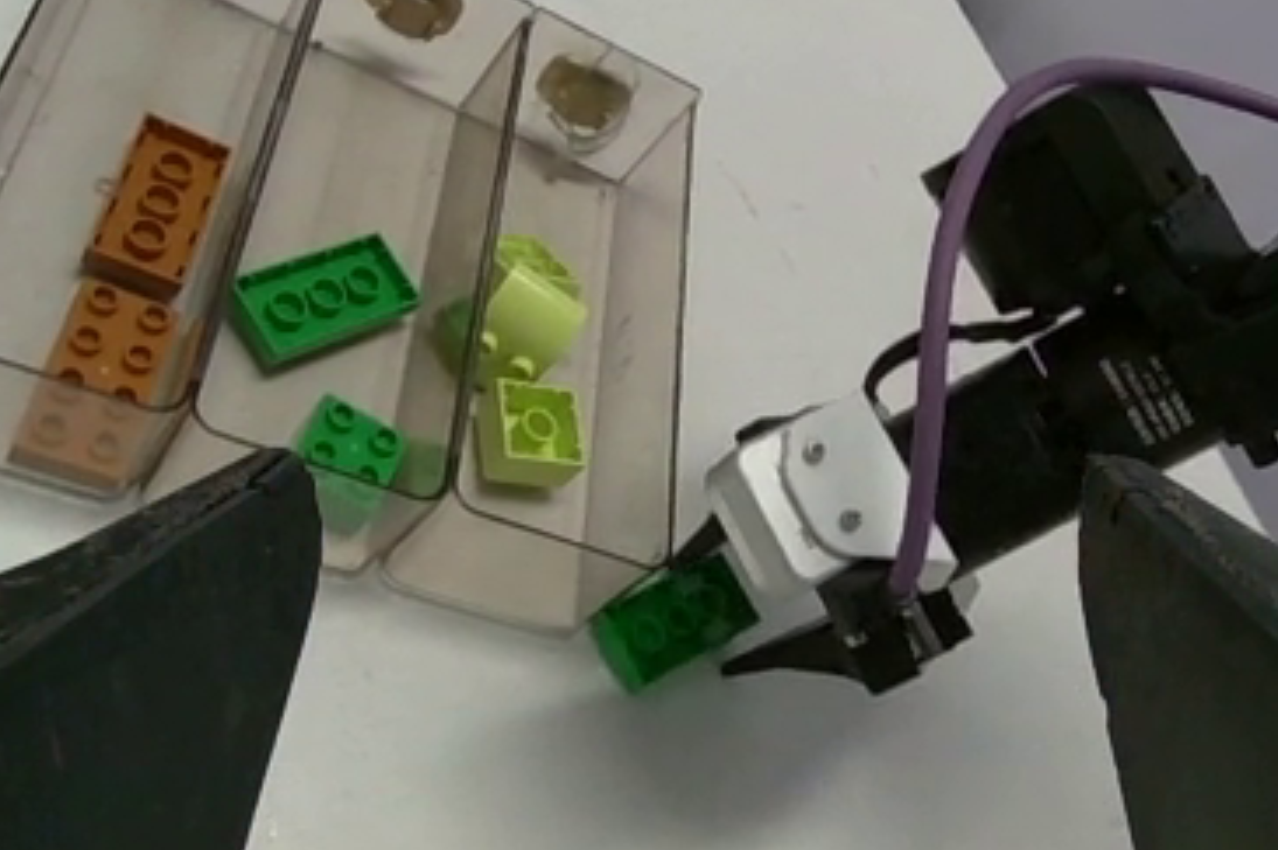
**Question:** Give your best guess for how wide the orange-brown lego at column 155, row 215 is. (in millimetres)
**Answer:** Roughly 30 mm.

**Question:** What's the depth to the bright green lego at column 670, row 617? (in millimetres)
**Answer:** Roughly 481 mm.

